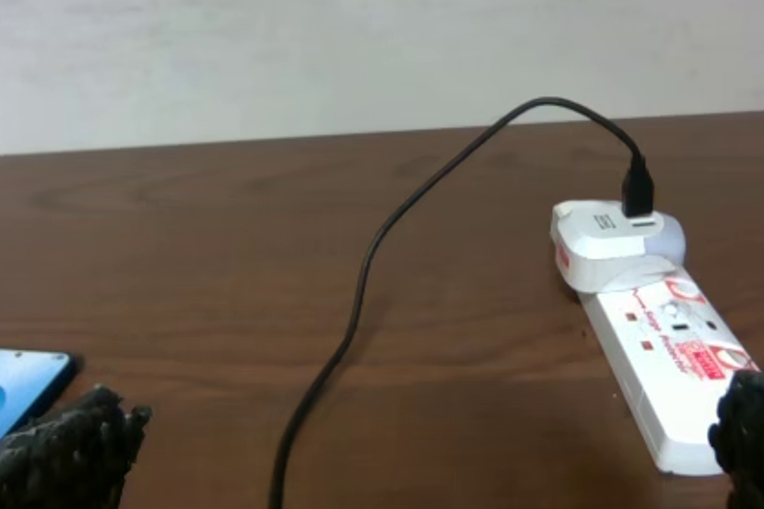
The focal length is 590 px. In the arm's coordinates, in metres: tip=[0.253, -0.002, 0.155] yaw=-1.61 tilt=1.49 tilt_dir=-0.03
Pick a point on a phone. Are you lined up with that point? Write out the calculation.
Phone: pixel (0, 385)
Spot straight below the gripper: below the picture
Gap right in the picture ≈ -0.237 m
Gap up in the picture ≈ 0.172 m
Picture right, in the arm's axes = (cos(yaw), sin(yaw)) = (cos(-1.61), sin(-1.61)) = (-0.039, -0.999)
Picture up, in the arm's axes = (-sin(yaw), cos(yaw)) = (0.999, -0.039)
Move = gap right · picture right + gap up · picture up = -0.237 · (-0.039, -0.999) + 0.172 · (0.999, -0.039) = (0.181, 0.230) m
Goal = tip + move = (0.253, -0.002) + (0.181, 0.230) = (0.434, 0.228) m
Distance to move = √(0.181² + 0.230²) = 0.293 m
Lined up (within 0.02 m)? 0.293 ≥ 0.02, so no
